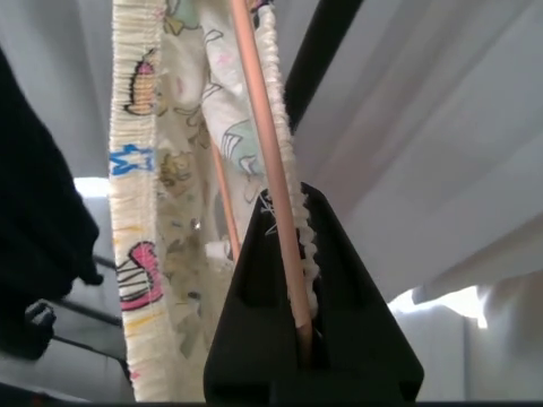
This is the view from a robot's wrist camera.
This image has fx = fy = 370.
Range to pixel [492, 32], in centimetres? Tell me briefly. -> In this image, the depth of pixel [492, 32] is roughly 45.5 centimeters.
Checking: how far is pixel [15, 49] from my camera right now, in centimetres? Tell me briefly. -> Looking through the camera, pixel [15, 49] is about 76.5 centimeters away.
Please compute the straight-line distance between pixel [15, 49] and pixel [43, 46]. (in centimetres) Tell me briefly. -> The Euclidean distance from pixel [15, 49] to pixel [43, 46] measures 8.7 centimeters.
Between pixel [535, 143] and pixel [388, 206], what's the distance, in centimetres? Tell me briefly. -> Pixel [535, 143] and pixel [388, 206] are 29.3 centimeters apart.
How much more distant from the viewpoint is pixel [388, 206] than pixel [535, 143], in centimetres? Tell me briefly. -> Depth-wise, pixel [388, 206] exceeds pixel [535, 143] by 23.2 centimeters.
What's the range from the camera to pixel [364, 191], in centimetres? Tell me briefly. -> The distance between the lens and pixel [364, 191] is 77.8 centimeters.
From where this photo was taken, how far away is pixel [326, 169], in centimetres? Tell me briefly. -> The camera sees pixel [326, 169] at a depth of 75.3 centimeters.
